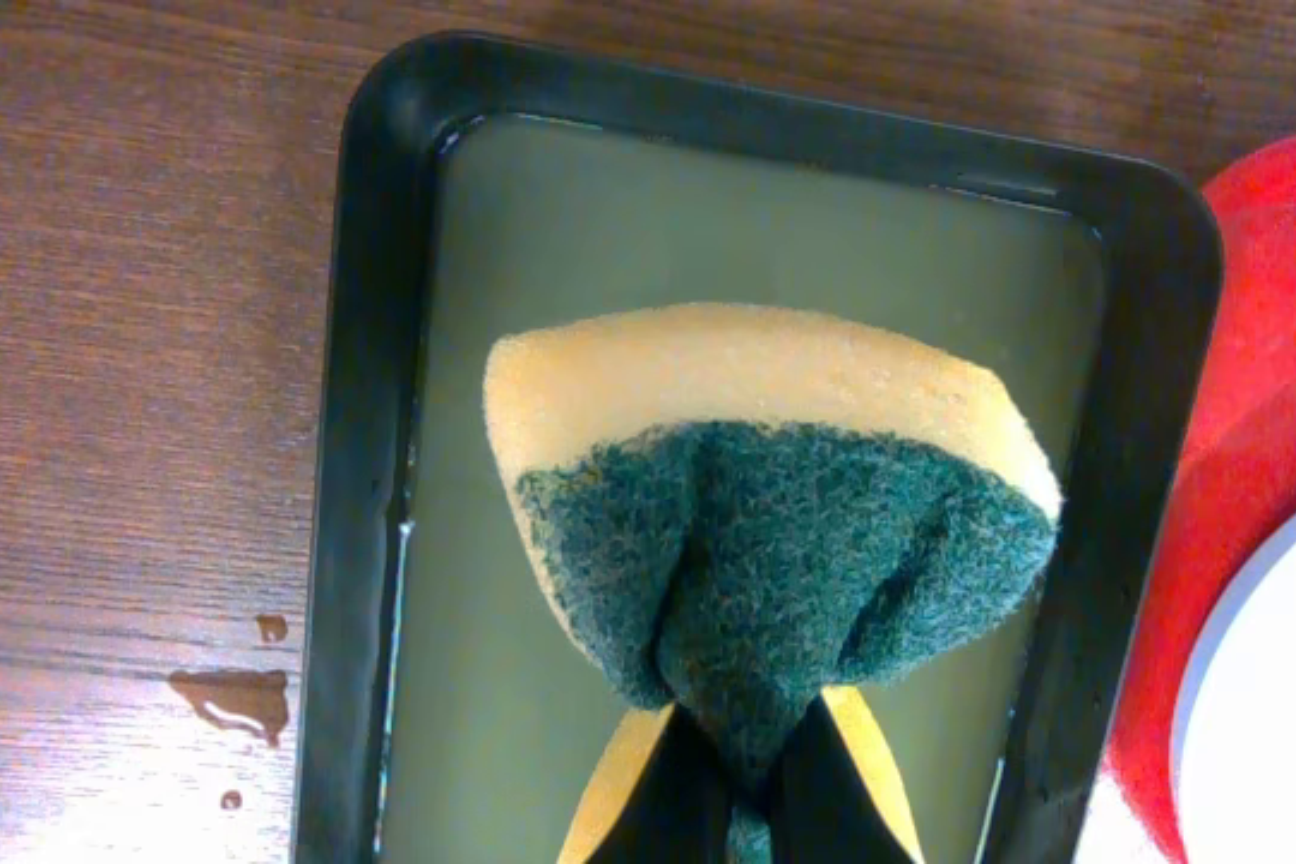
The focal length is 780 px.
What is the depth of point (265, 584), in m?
0.211
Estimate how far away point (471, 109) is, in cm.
18.3
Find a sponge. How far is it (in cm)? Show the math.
Pixel: (786, 493)
Opposite edges: (558, 615), (935, 351)
Size in the image = sqrt((935 - 558)^2 + (615 - 351)^2) = 460 px
True size: about 4.3 cm
Depth = focal length * true size / size in the image = 780 * 4.3 / 460 = 7.3 cm
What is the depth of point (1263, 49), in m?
0.205
